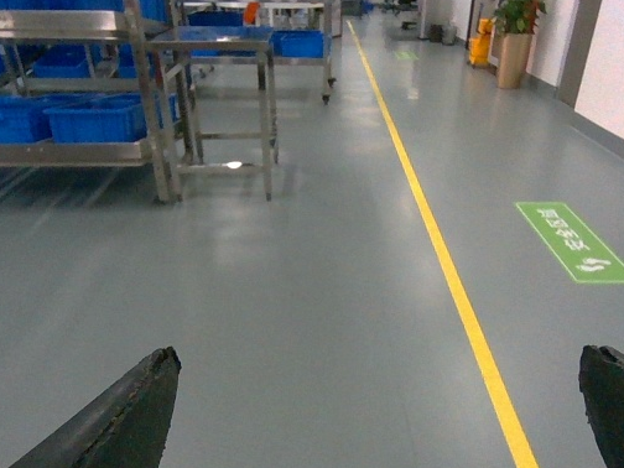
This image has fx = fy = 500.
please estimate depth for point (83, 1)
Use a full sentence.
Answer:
As far as I can tell, point (83, 1) is 2.54 metres from the camera.
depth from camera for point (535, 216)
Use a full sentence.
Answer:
From the viewpoint of this photo, point (535, 216) is 2.46 metres away.
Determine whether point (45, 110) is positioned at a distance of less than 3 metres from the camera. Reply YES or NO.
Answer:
YES.
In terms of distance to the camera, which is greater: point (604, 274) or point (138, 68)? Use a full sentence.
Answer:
Seen from the camera, of point (604, 274) and point (138, 68) the further one is point (138, 68).
